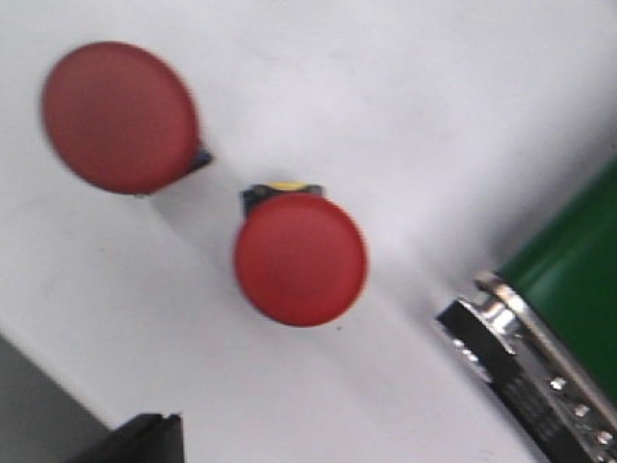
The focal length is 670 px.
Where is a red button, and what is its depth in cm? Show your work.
Pixel: (120, 123)
Edge pixels: (56, 149), (183, 86)
Apparent span = √((183 − 56)² + (149 − 86)²) = 142 px
Real span ≈ 3.6 cm
Distance = focal length × real span / apparent span = 670 × 3.6 / 142 = 17.0 cm
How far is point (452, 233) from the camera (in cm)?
28.0
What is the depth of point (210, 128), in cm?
25.1
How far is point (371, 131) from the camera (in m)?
0.265
